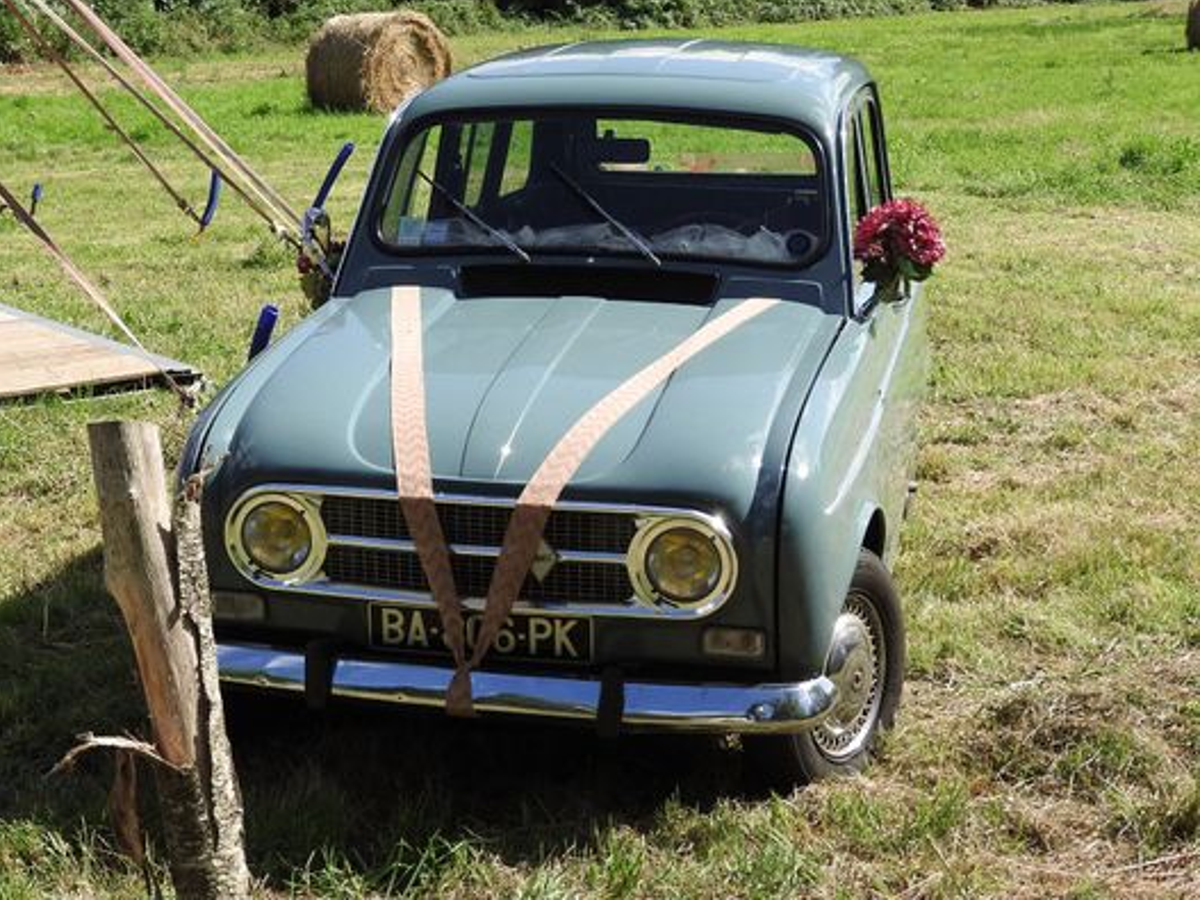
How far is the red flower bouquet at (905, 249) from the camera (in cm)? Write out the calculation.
Opposite edges: (861, 274), (936, 219)
Actual size ≈ 25.8 cm
Size in the image = √((936 - 861)² + (274 - 219)²) = 93 px
Focal length ≈ 1740 px
Depth = focal length · actual size / size in the image = 1740 · 25.8 / 93 = 482.7 cm
